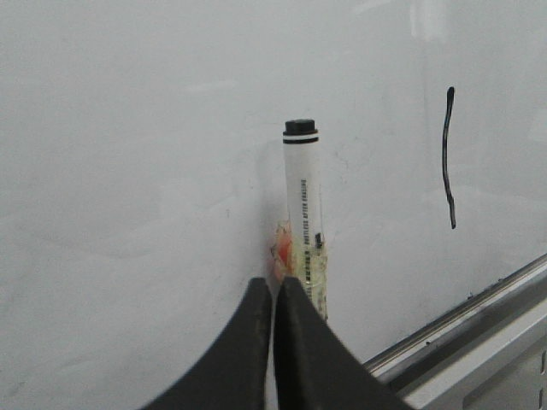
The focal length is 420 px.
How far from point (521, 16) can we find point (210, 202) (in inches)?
9.43

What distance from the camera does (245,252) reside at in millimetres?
197

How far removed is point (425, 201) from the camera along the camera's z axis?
25.6 centimetres

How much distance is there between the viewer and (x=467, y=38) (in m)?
0.251

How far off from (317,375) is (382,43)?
0.189m

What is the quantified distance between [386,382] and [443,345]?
0.053 meters

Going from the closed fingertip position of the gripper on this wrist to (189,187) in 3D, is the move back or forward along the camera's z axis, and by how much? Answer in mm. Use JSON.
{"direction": "forward", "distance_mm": 62}

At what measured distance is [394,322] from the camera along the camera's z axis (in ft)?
0.855

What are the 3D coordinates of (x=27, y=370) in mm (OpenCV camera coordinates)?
(-92, 68, 158)

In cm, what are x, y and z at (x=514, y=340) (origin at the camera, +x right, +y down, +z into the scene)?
(18.8, 12.0, 33.3)

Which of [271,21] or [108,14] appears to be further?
[271,21]

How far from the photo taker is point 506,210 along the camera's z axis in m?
0.302

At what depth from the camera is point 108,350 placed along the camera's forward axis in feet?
0.565

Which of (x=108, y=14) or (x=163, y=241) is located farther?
(x=163, y=241)

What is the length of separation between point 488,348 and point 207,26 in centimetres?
30.6

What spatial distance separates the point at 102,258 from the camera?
0.165 metres

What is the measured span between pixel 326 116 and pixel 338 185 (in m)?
0.037

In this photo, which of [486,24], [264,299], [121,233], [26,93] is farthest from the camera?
[486,24]

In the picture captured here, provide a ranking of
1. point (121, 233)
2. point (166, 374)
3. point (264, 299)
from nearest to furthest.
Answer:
point (264, 299) → point (121, 233) → point (166, 374)

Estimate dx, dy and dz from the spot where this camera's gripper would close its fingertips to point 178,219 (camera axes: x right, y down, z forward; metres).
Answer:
(-0.040, -0.020, 0.061)

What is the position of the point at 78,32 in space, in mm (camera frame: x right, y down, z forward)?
(-69, -54, 149)

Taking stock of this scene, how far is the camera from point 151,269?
0.575ft

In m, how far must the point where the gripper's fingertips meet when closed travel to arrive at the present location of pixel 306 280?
0.072

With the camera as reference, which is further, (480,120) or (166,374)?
(480,120)

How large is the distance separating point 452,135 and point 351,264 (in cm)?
10.3

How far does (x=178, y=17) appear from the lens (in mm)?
166

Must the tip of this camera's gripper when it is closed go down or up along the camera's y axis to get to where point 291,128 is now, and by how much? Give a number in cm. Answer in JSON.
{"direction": "up", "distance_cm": 5.8}
